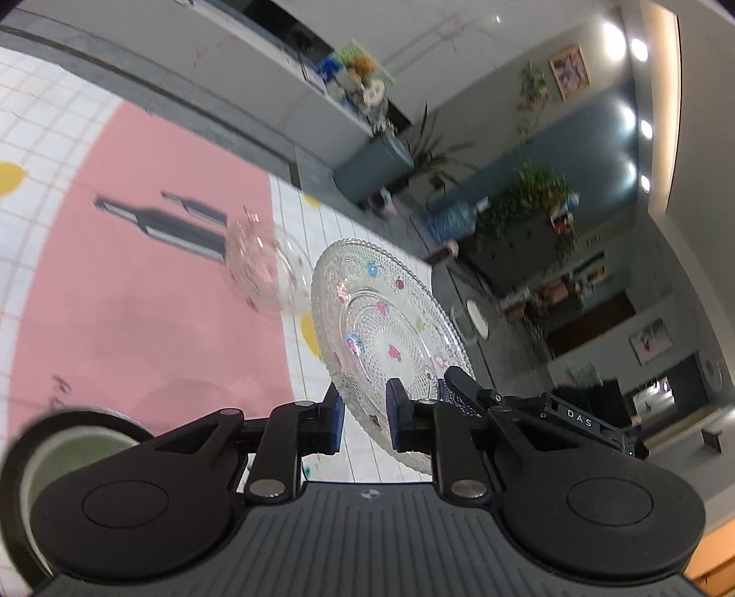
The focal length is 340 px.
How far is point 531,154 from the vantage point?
217.9 centimetres

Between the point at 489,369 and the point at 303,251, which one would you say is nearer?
the point at 303,251

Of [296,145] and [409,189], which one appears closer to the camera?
[296,145]

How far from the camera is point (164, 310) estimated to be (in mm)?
270

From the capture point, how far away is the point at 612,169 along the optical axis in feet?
8.01

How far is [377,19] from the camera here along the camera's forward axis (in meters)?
1.23

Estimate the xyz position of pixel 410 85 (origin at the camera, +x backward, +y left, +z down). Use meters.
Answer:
(-1.617, -0.235, -1.225)

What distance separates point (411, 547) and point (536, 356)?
4.23 meters

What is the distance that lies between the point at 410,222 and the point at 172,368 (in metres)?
2.27

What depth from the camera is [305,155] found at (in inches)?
62.20

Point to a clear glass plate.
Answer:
[386,317]

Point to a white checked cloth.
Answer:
(55, 120)

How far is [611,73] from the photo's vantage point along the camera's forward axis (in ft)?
5.09

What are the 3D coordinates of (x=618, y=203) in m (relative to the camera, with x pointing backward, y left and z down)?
(-2.913, -2.723, -1.128)

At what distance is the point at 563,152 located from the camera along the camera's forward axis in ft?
7.17

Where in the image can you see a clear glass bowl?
(264, 271)

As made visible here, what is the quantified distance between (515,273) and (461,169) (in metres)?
1.41

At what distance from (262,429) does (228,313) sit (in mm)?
267

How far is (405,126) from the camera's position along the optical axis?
1864mm

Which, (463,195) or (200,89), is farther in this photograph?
(463,195)
